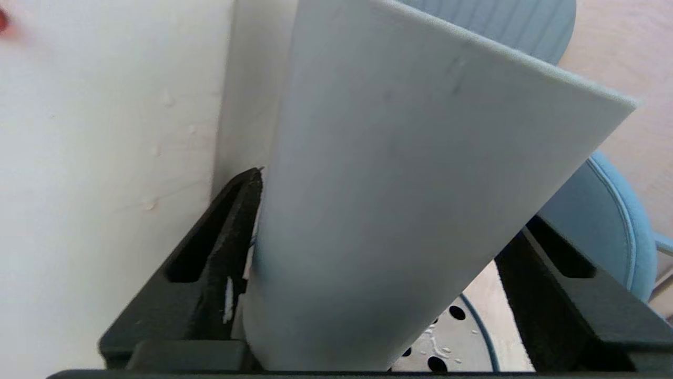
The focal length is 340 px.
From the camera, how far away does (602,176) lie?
671 mm

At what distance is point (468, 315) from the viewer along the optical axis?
0.577 feet

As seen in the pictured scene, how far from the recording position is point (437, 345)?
0.514ft

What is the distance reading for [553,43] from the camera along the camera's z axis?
0.952 m

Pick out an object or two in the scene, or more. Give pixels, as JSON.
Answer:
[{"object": "cup", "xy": [399, 200]}]

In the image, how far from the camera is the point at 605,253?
0.616 m

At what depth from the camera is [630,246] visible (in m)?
0.560
